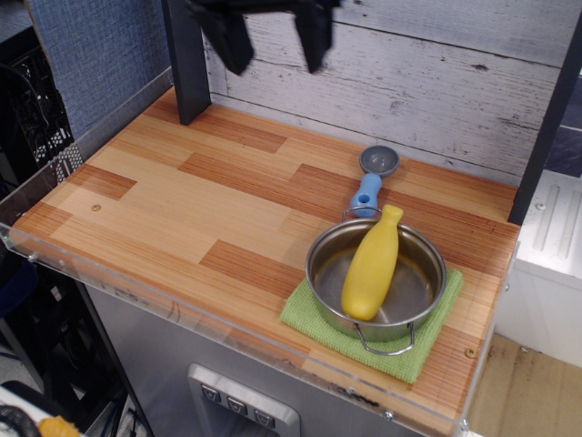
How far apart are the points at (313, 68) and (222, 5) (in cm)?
6.7
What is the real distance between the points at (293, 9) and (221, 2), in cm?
5.2
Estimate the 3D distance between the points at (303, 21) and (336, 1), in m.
0.021
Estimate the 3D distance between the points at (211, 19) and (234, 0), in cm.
1.8
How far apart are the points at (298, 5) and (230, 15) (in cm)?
5.4
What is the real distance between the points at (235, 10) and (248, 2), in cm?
1.2
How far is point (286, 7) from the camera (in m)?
0.323
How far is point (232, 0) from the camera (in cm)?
33.3
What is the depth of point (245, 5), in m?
0.332
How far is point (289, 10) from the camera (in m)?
0.324
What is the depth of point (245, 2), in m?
0.330
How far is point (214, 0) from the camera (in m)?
0.340
